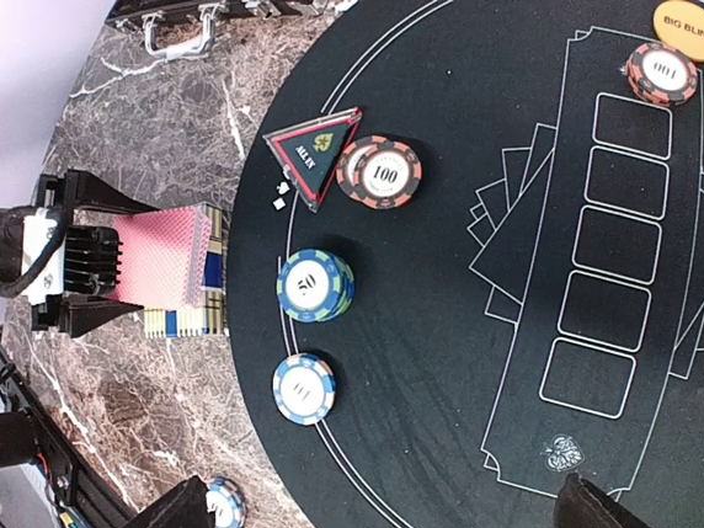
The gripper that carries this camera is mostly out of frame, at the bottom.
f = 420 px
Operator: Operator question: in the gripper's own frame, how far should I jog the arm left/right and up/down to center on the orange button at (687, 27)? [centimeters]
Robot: It's 18.9 cm right and 16.2 cm up.
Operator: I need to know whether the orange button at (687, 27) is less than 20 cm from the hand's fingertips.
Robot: no
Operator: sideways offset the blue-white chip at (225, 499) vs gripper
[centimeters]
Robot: That's 10.9 cm left.
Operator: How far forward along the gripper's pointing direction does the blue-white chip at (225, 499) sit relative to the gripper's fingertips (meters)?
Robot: Approx. 0.107 m.
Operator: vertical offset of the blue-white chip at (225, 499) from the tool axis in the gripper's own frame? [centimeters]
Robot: Move the gripper 15.0 cm down.
